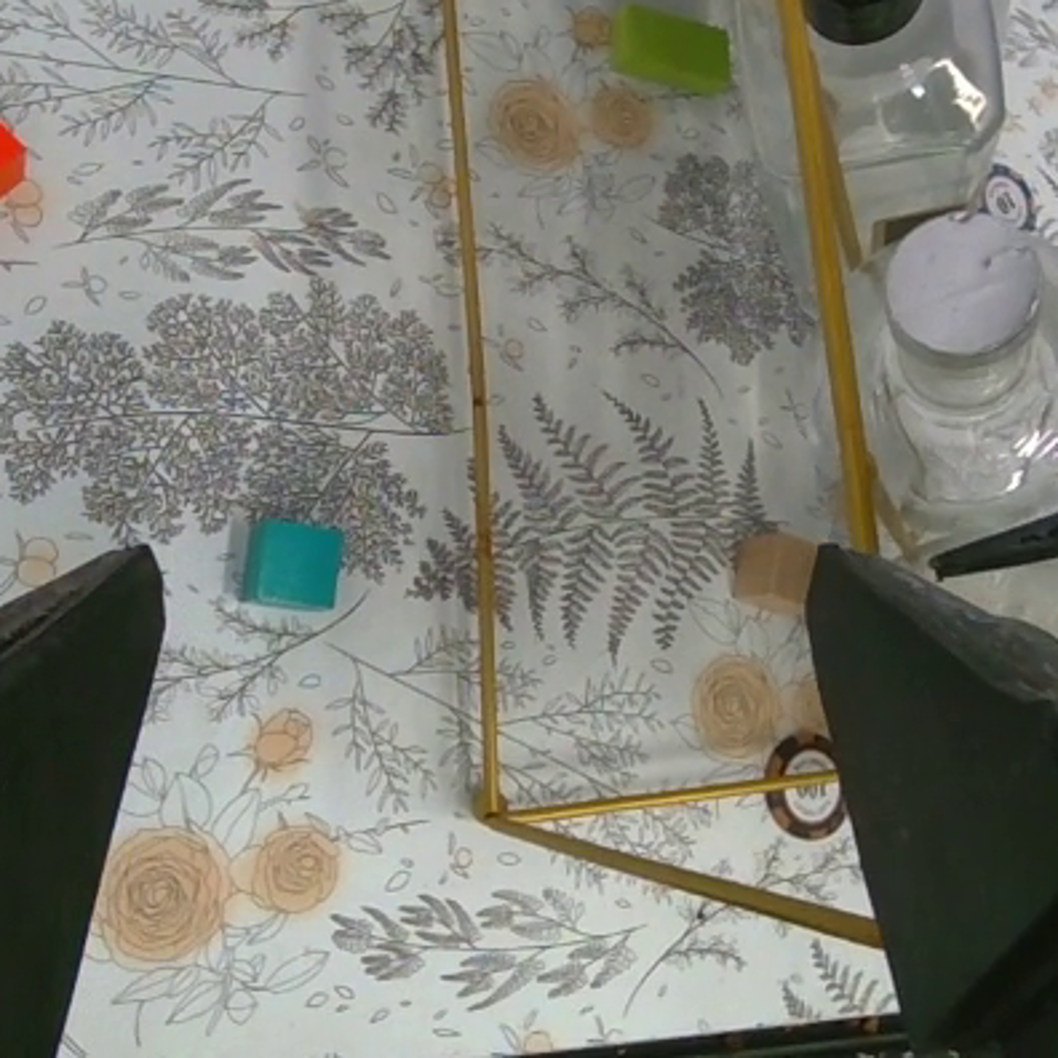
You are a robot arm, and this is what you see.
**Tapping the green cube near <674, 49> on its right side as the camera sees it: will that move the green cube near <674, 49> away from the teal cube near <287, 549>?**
no

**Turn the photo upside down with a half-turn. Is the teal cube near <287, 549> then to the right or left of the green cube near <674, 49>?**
right

